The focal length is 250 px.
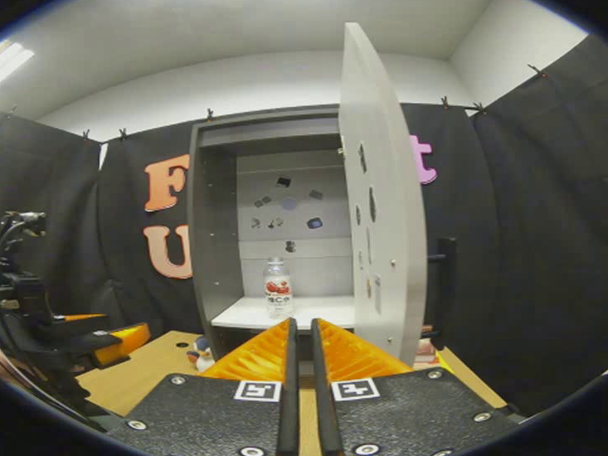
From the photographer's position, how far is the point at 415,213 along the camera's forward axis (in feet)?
0.559

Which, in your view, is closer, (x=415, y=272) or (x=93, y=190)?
(x=415, y=272)

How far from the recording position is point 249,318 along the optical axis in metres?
0.668

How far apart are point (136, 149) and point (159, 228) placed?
1.692 ft

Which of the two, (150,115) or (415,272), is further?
(150,115)

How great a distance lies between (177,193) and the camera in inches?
41.21

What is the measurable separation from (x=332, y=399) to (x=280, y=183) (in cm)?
90.5

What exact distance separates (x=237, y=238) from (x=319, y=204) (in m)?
0.335

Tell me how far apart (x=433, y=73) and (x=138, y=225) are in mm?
1973

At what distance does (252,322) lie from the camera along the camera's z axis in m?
0.634

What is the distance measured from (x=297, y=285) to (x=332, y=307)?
197 millimetres

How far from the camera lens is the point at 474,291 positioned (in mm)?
915

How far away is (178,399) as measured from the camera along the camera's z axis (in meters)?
0.053

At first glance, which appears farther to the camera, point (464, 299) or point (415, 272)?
point (464, 299)

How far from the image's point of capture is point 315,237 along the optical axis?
0.915 meters

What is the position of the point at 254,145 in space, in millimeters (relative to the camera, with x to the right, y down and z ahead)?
(-148, -282, 708)

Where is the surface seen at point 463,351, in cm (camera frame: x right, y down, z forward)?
(80.9, 69.1, 88.9)

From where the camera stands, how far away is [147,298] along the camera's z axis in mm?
1056

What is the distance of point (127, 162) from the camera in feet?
3.344

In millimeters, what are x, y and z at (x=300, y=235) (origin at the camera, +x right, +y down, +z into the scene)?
(-12, 29, 919)

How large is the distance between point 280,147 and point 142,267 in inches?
37.26
